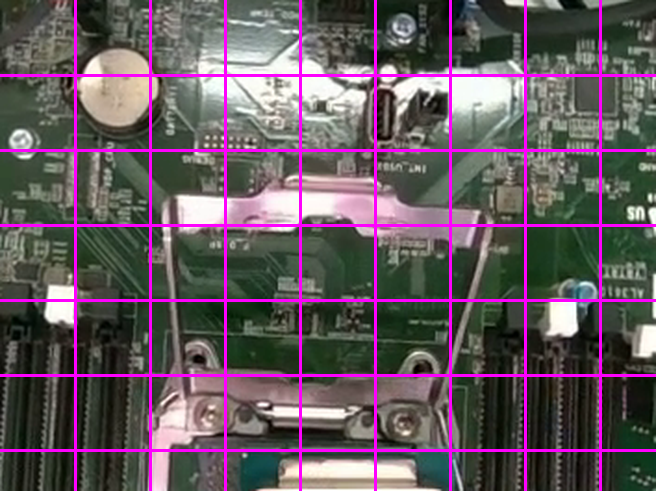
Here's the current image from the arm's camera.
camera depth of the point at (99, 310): 16.4 cm
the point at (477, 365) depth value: 18.5 cm
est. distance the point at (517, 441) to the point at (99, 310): 10.6 cm
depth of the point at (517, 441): 18.2 cm
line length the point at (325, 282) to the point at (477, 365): 4.3 cm
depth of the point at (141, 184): 18.4 cm
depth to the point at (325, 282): 18.5 cm
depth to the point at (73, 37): 18.7 cm
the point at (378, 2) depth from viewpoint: 19.4 cm
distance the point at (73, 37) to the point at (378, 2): 8.0 cm
